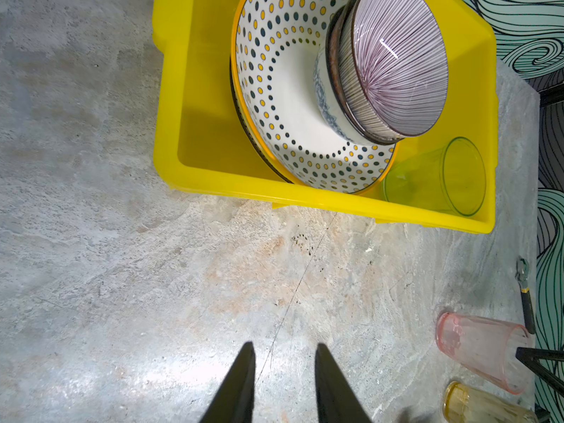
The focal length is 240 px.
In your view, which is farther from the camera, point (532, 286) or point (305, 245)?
point (532, 286)

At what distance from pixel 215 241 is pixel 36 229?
0.133m

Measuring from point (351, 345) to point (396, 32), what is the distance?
1.066ft

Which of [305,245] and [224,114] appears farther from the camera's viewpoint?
[305,245]

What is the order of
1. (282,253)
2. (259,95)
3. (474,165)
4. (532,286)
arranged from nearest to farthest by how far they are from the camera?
1. (259,95)
2. (282,253)
3. (474,165)
4. (532,286)

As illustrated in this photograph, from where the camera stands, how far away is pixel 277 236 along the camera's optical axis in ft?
0.874

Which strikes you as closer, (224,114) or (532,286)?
(224,114)

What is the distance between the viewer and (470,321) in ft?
1.139

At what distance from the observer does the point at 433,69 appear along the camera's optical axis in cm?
22.0

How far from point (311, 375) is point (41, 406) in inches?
9.49

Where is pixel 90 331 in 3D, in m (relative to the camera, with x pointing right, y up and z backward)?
(-0.154, -0.091, -0.190)

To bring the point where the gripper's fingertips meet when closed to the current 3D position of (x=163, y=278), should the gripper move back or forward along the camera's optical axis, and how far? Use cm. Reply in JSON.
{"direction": "forward", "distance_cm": 12.2}

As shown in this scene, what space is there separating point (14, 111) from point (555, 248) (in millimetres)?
976

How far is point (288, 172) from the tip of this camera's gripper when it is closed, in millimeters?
143

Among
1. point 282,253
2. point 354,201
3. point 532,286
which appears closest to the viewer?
point 354,201

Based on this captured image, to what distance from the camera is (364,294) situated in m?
0.317

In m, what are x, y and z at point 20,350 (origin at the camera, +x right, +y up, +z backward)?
(-0.191, -0.095, -0.172)

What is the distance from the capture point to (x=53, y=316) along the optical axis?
18.1cm

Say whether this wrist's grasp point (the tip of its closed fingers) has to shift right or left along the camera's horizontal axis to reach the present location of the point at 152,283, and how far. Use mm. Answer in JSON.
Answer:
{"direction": "left", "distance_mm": 115}

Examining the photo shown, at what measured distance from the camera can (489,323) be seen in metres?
0.327

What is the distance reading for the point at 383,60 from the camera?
9.18 inches

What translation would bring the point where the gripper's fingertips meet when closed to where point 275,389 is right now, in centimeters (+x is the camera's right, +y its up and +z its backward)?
(-0.6, -12.9, -16.3)

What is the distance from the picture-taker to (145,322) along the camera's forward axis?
0.680 feet

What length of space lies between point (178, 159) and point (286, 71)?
0.517 feet

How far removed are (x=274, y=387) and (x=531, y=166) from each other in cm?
72.8

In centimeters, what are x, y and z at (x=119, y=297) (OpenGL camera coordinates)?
(-13.7, -6.8, -20.0)

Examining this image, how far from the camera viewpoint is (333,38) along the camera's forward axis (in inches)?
7.33
